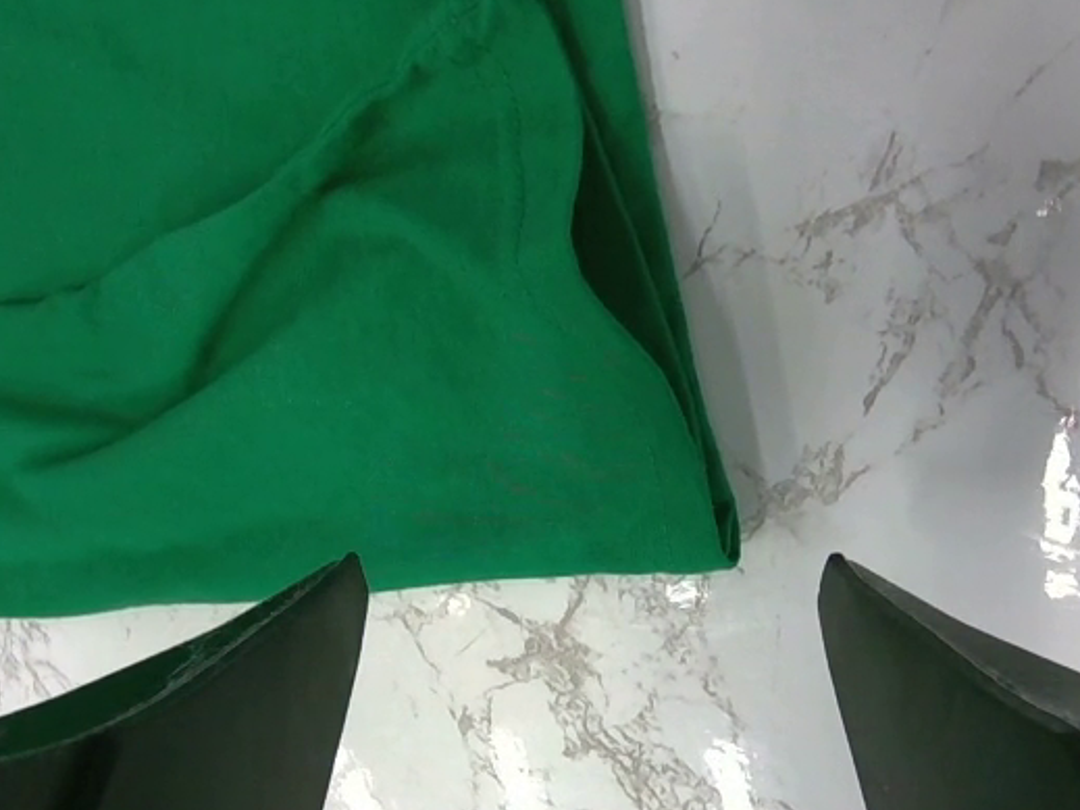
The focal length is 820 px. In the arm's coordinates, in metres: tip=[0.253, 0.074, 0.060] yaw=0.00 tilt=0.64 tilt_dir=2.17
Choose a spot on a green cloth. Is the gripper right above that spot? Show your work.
Green cloth: pixel (309, 284)
Going straight down, the gripper lands at: (658, 503)
Gap right in the picture: about -0.094 m
Gap up in the picture: about 0.045 m
Picture right, in the arm's axes = (cos(yaw), sin(yaw)) = (cos(0.00), sin(0.00)) = (1.000, 0.000)
Picture up, in the arm's axes = (-sin(yaw), cos(yaw)) = (0.000, 1.000)
Move = gap right * picture right + gap up * picture up = -0.094 * (1.000, 0.000) + 0.045 * (0.000, 1.000) = (-0.094, 0.045) m
Goal = tip + move = (0.253, 0.074) + (-0.094, 0.045) = (0.159, 0.119) m
Length of the move = sqrt((-0.094)^2 + 0.045^2) = 0.104 m
Lined up (within 0.02 m)? 0.104 >= 0.02, so no
